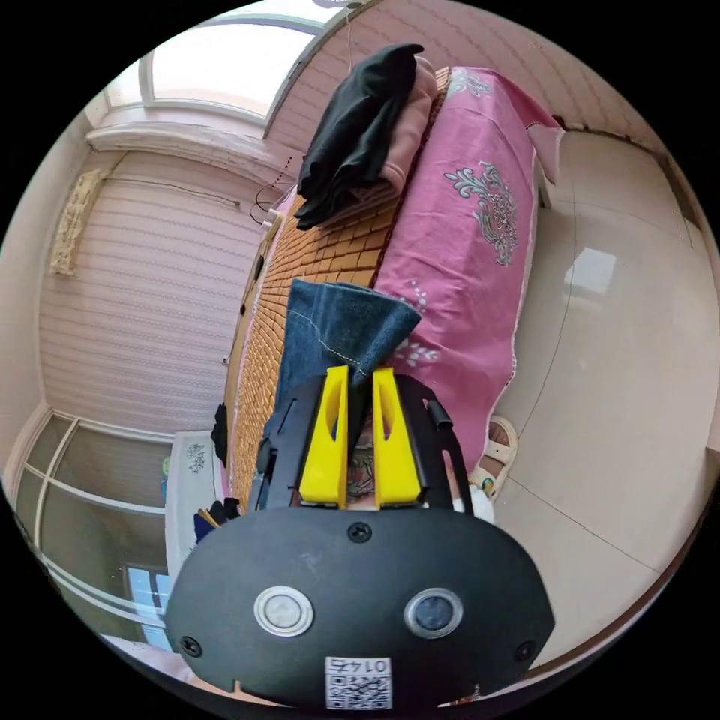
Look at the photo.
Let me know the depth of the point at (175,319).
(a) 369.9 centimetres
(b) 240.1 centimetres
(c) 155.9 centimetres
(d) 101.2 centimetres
c
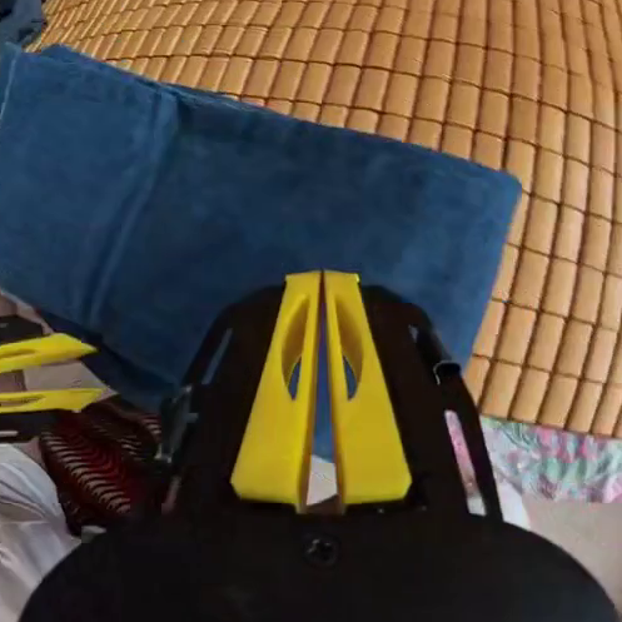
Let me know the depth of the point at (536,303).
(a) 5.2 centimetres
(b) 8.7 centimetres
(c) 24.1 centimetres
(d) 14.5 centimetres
c
